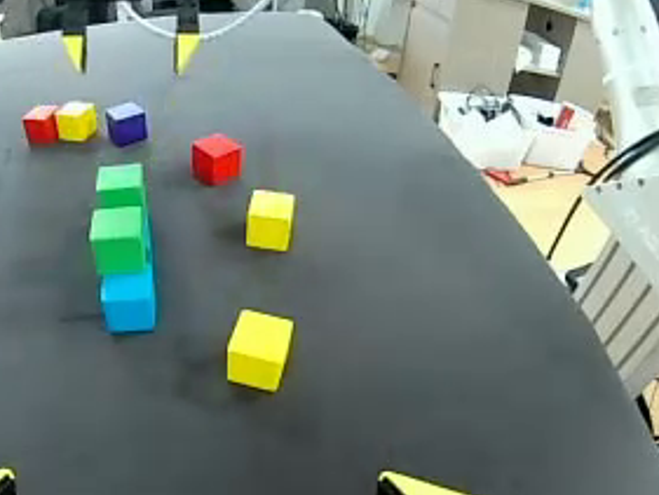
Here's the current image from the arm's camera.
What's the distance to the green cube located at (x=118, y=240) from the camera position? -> 26.5 cm
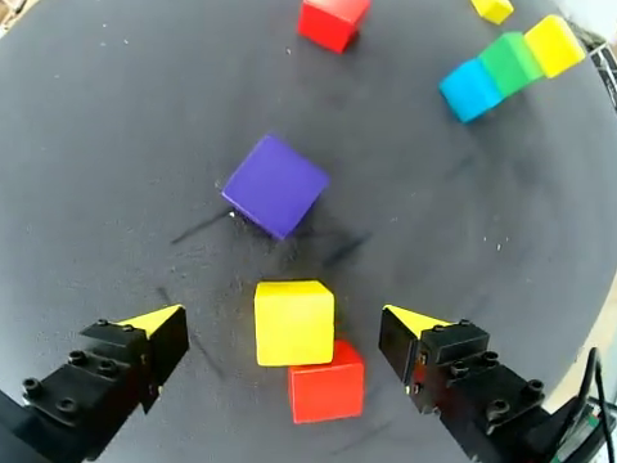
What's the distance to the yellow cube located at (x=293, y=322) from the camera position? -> 9.6 cm
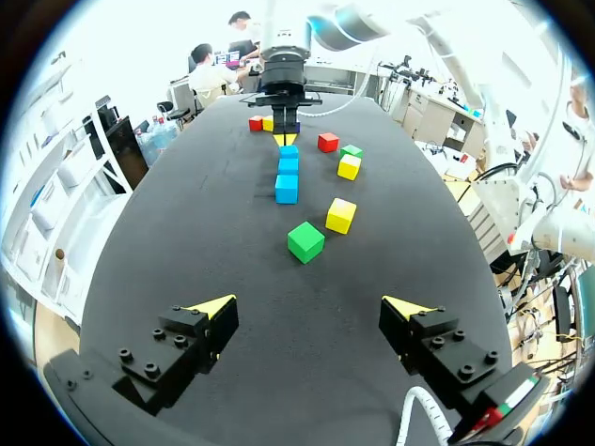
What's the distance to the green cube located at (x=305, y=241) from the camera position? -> 21.5 cm
